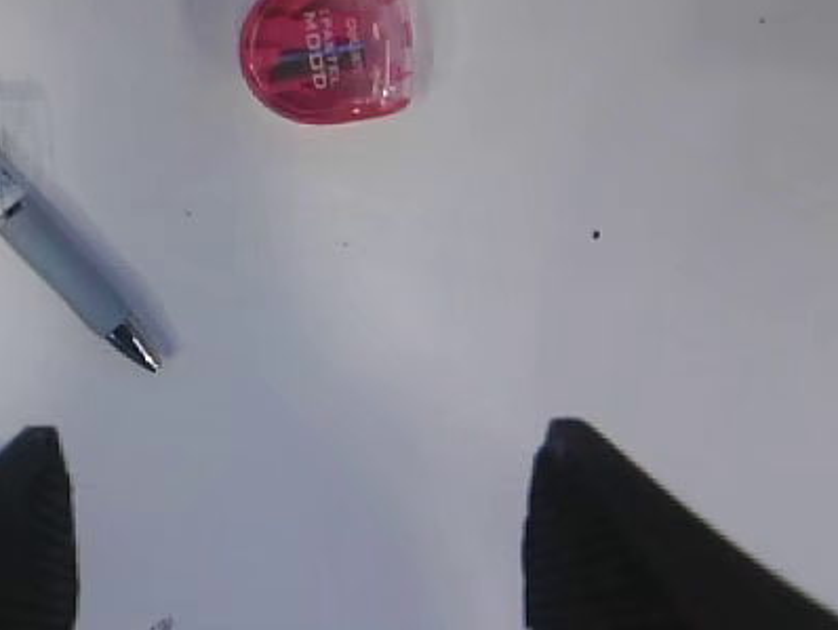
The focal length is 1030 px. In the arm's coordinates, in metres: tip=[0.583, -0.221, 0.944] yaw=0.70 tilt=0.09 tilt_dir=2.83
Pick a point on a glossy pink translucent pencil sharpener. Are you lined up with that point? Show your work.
Glossy pink translucent pencil sharpener: at (325, 49)
Spot straight below the gripper: (311, 136)
Error right in the picture: about 0.003 m
Error up in the picture: about 0.025 m
Picture right, in the arm's axes = (cos(yaw), sin(yaw)) = (cos(0.70), sin(0.70)) = (0.765, 0.644)
Picture up, in the arm's axes = (-sin(yaw), cos(yaw)) = (-0.644, 0.765)
Move = error right * picture right + error up * picture up = 0.003 * (0.765, 0.644) + 0.025 * (-0.644, 0.765) = (-0.014, 0.021) m
Target = tip + move = (0.583, -0.221) + (-0.014, 0.021) = (0.569, -0.200) m
Distance to move = sqrt((-0.014)^2 + 0.021^2) = 0.025 m
Lined up (within 0.02 m)? 0.025 >= 0.02, so no
